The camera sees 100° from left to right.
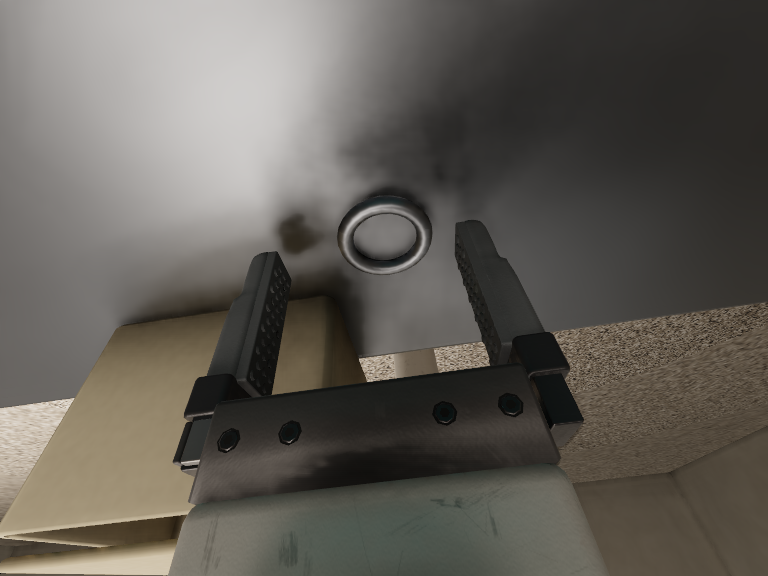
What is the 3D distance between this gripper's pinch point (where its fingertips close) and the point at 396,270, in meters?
0.023

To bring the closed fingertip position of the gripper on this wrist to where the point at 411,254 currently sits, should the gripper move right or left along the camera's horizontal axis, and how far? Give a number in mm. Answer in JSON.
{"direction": "right", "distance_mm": 18}

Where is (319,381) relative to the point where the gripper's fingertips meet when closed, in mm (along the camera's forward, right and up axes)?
(2, -20, -53)

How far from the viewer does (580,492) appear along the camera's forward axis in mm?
5011

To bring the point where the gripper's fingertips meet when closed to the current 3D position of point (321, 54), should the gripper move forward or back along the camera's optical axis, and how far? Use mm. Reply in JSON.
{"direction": "back", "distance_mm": 38}

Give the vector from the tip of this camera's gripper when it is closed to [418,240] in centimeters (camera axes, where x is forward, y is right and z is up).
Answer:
(0.8, 2.1, 0.6)

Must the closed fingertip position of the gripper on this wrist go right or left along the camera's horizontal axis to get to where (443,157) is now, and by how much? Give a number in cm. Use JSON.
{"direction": "right", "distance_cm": 2.8}

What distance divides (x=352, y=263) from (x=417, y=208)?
38mm

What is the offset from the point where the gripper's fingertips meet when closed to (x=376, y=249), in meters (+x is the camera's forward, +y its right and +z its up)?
(0.017, 0.003, 0.003)

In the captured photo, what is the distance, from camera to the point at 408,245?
0.146 m

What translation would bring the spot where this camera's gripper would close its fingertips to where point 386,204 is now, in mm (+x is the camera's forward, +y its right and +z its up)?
(-7, 7, 17)

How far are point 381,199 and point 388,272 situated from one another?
3.7 cm

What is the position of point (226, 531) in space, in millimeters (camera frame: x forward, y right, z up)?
(55, -27, -41)

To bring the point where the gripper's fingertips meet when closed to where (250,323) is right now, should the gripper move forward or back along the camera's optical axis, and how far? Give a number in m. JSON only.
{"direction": "back", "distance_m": 0.028}

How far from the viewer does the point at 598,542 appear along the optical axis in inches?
181.12

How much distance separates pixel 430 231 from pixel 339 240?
0.125 ft

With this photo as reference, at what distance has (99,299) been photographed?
157mm

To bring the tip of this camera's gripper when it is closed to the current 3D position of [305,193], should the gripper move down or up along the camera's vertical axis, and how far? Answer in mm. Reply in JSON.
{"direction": "up", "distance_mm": 22}

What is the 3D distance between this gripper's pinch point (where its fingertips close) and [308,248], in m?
0.031

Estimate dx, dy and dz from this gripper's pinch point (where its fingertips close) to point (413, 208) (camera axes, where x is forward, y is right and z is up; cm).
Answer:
(-0.4, 1.8, 1.7)
